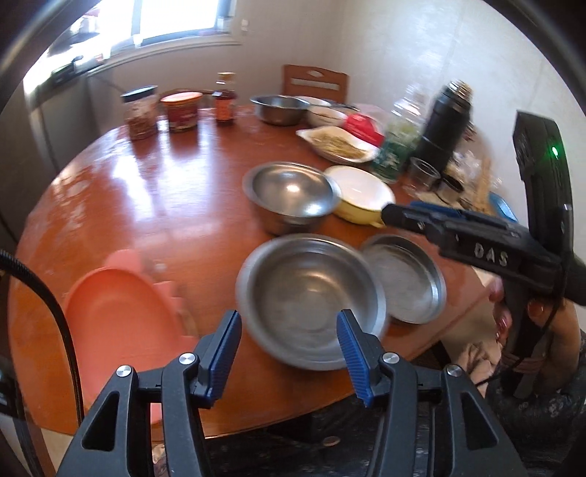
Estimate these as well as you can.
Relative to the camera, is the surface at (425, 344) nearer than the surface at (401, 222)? no
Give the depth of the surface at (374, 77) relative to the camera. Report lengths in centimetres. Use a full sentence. The camera sees the surface at (374, 77) at a depth of 87.0 centimeters.
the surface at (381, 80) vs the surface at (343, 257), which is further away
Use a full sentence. Seen from the camera, of the surface at (381, 80) and the surface at (343, 257) the further one is the surface at (381, 80).
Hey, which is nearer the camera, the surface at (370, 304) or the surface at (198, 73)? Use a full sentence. In the depth comparison of the surface at (370, 304) and the surface at (198, 73), the closer one is the surface at (370, 304).
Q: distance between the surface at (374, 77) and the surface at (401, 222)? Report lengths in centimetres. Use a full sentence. The distance from the surface at (374, 77) to the surface at (401, 222) is 124.2 centimeters.
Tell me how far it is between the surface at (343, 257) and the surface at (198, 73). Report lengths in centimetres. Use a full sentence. The segment joining the surface at (343, 257) and the surface at (198, 73) has a length of 138.8 centimeters.
